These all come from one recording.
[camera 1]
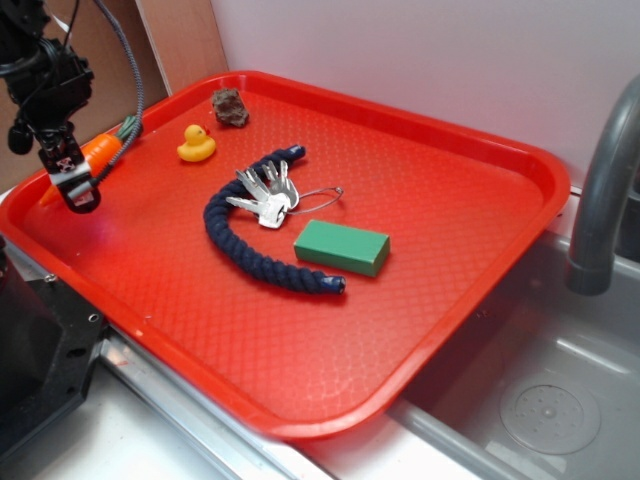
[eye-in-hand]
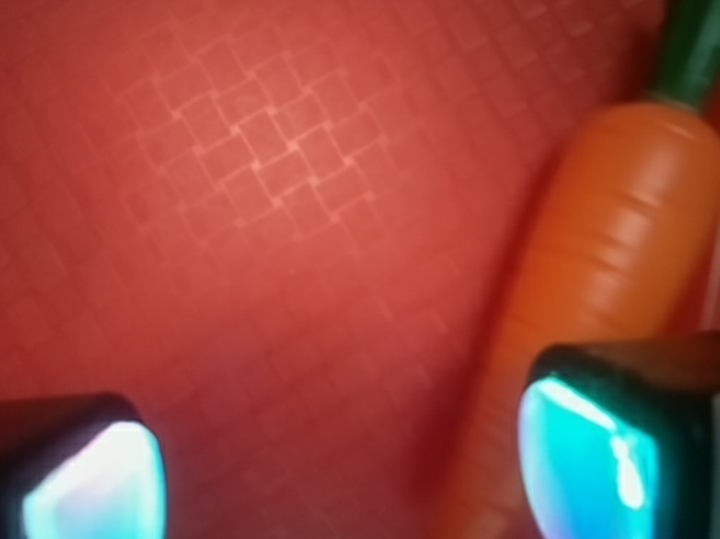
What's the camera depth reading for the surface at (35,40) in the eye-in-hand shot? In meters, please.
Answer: 0.092 m.
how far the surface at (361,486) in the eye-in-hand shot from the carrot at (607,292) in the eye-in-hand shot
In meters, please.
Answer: 0.067 m.
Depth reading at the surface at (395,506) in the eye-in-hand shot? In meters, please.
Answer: 0.107 m.
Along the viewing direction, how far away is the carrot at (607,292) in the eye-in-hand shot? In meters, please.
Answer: 0.098 m.
